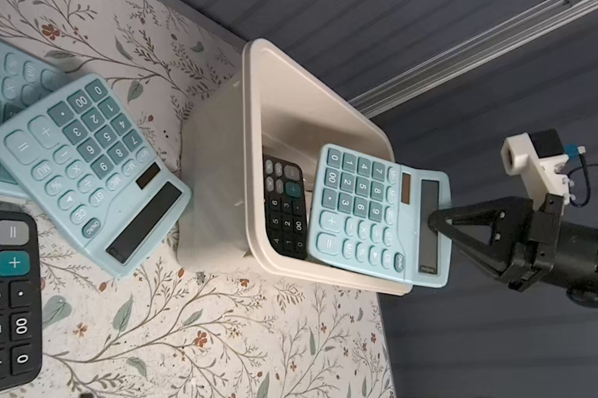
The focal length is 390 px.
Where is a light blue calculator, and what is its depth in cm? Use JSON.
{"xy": [374, 201], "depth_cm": 39.3}
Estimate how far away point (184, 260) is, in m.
0.39
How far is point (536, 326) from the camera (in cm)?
61.0
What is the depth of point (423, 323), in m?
0.73
